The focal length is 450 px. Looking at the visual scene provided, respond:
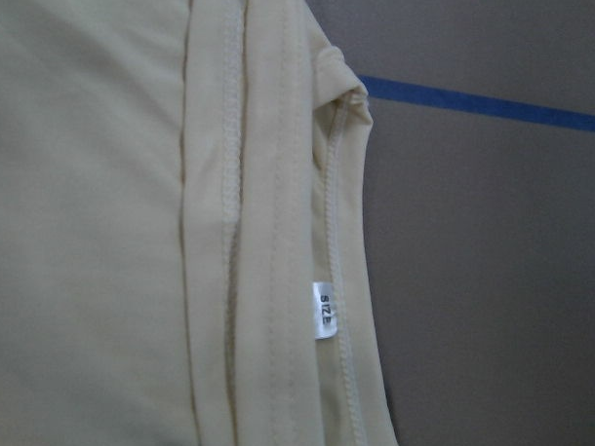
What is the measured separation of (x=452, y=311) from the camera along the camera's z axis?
0.20 meters

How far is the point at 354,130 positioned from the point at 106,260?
0.11m

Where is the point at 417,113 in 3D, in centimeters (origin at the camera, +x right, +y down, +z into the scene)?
(5.7, -5.2, 21.2)

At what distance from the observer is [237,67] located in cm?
17.4

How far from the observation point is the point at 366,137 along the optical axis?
191 mm

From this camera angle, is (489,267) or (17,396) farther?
(489,267)

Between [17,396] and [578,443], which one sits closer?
[17,396]

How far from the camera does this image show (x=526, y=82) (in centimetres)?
24.0

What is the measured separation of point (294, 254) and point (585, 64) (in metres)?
0.22

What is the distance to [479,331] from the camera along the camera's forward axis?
19.7 cm

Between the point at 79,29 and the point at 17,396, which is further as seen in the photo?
the point at 79,29

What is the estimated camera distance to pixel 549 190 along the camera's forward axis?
229 mm

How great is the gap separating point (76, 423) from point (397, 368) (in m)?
0.12

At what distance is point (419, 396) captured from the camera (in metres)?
0.18

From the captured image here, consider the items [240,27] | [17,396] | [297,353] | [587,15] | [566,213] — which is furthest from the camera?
[587,15]

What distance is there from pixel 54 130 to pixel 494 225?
18.7 centimetres

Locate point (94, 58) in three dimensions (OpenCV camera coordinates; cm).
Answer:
(-7.0, -5.7, 15.6)

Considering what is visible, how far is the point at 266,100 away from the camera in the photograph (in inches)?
6.80

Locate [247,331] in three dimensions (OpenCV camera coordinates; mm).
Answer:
(-17, 37, 152)

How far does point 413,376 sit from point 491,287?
57mm

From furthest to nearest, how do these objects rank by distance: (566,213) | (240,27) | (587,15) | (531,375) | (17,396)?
1. (587,15)
2. (566,213)
3. (531,375)
4. (240,27)
5. (17,396)

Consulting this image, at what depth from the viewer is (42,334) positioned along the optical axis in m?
0.13

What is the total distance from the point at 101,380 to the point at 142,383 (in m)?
0.01
